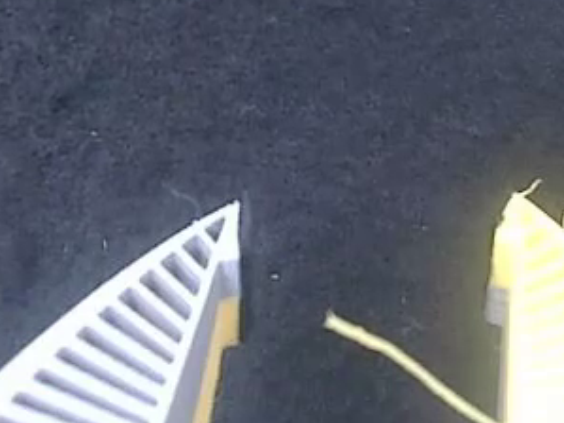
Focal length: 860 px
(1) Between the point at (521,82) and the point at (300,395), which is further from where the shot was taken?
Solution: The point at (521,82)
(2) i need the depth for the point at (65,108)
Give it in inches. No need to be exact.
Solution: 7 in
(3) Please tell me the depth of the point at (27,53) as seen from the camera. Give it in inches. No need to be exact.
Solution: 8 in
(4) Would you say the point at (404,31) lies more than 16 in from where the camera is? Yes or no?
Solution: No
(5) Find the depth of the point at (274,255). Give it in inches. No need to be exact.
Solution: 7 in
(6) For this image, is the point at (431,21) less than 10 in away from the camera? Yes or no?
Solution: Yes
